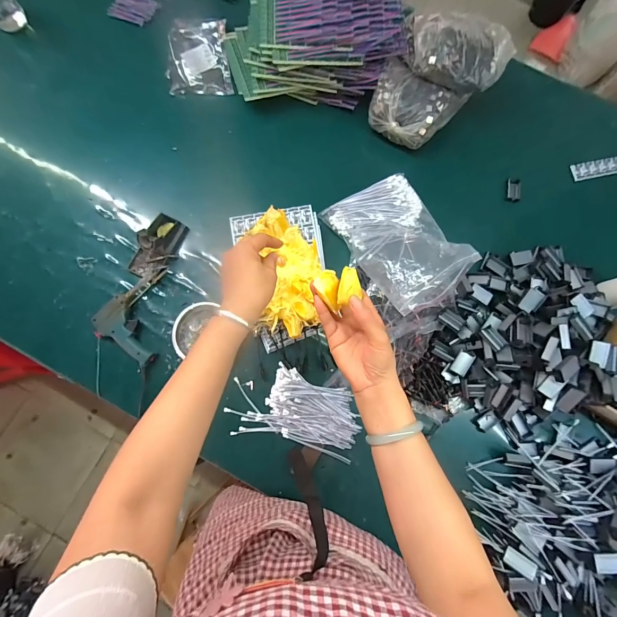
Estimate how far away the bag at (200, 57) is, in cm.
77.1
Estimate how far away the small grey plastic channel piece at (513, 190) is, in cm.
76.7
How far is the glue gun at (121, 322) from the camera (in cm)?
69.5
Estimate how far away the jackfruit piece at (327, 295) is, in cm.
38.9
